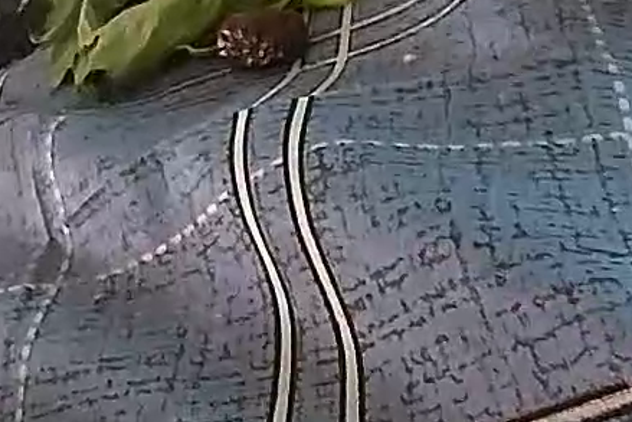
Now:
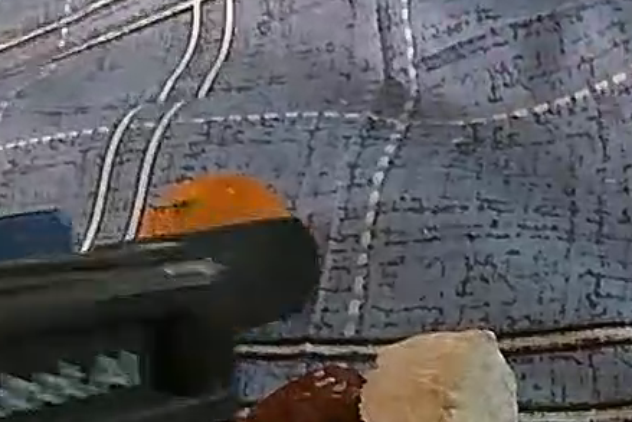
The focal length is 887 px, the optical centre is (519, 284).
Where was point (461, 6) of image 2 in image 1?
[88, 159]
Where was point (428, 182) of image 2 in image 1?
[62, 349]
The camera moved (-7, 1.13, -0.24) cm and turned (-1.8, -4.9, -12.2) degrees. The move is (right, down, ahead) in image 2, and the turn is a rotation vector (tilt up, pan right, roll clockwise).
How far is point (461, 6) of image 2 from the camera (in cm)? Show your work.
Match in image 1: (88, 159)
Lens distortion: too large to triangulate
Estimated depth ~ 22.3 cm
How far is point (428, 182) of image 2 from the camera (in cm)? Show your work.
Match in image 1: (62, 349)
Lens distortion: too large to triangulate
Estimated depth ~ 20.1 cm
